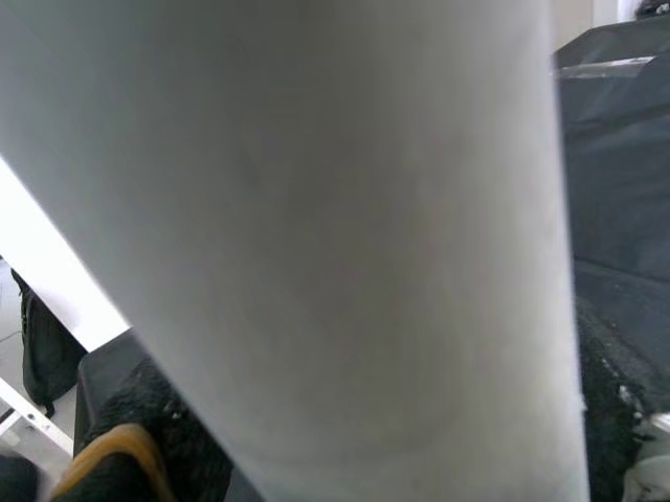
When you look at this picture and think about how far things are from the camera, which would you say is nearer, the spot at (604,322) or the spot at (472,159)?
a) the spot at (472,159)
b) the spot at (604,322)
a
When you look at this picture and think about how far things are from the camera, which would you say is nearer, the spot at (622,81) or the spot at (600,458)?
a) the spot at (622,81)
b) the spot at (600,458)
b
how about the spot at (159,254), is it farther than 3 inches from the camera
a) No
b) Yes
a
Is the spot at (203,197) in excess of 0.9 inches from the lens?
a) No
b) Yes
b
Could you check if the spot at (441,144) is closer to the camera than 1 inch?
a) Yes
b) No
b
